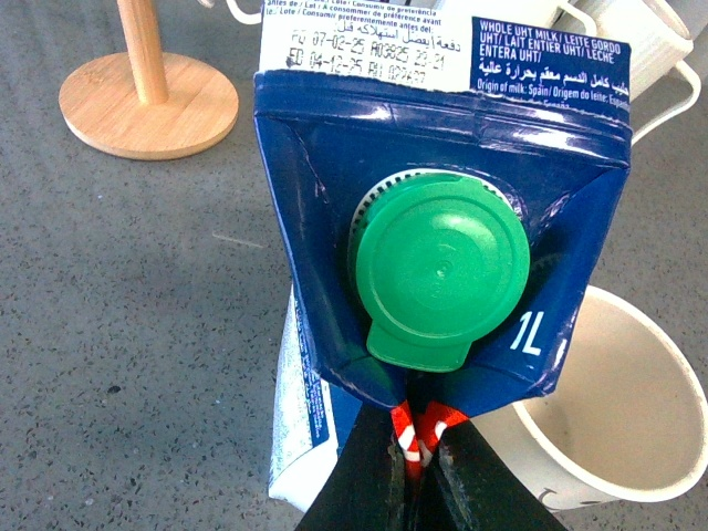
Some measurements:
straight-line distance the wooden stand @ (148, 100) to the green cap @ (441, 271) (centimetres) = 34
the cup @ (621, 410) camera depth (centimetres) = 22
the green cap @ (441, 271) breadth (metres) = 0.03
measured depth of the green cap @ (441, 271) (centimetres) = 8
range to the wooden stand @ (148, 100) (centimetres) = 33
